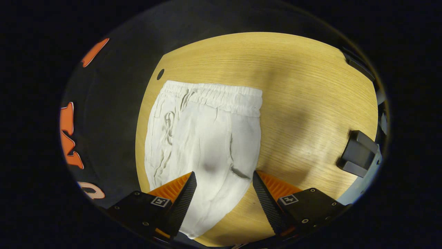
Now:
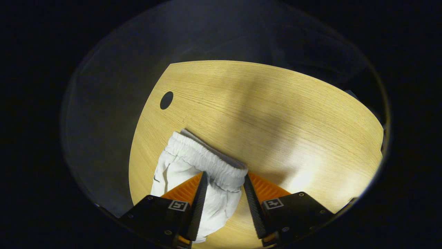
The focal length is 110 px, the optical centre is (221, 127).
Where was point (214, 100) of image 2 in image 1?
[183, 62]
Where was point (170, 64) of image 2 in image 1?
[163, 55]
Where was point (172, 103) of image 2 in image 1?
[163, 74]
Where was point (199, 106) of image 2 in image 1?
[176, 68]
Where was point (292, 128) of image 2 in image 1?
[216, 57]
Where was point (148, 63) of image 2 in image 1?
[147, 57]
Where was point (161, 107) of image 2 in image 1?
[158, 79]
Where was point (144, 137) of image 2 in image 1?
[147, 102]
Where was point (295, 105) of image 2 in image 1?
[219, 47]
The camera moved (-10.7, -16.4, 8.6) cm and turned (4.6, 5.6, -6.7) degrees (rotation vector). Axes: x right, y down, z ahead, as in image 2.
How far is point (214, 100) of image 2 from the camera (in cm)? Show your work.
Same point in image 1: (183, 62)
Lens distortion: too large to triangulate
Depth ≈ 19.3 cm
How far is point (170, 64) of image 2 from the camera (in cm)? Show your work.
Same point in image 1: (163, 55)
Lens distortion: too large to triangulate
Depth ≈ 33.2 cm
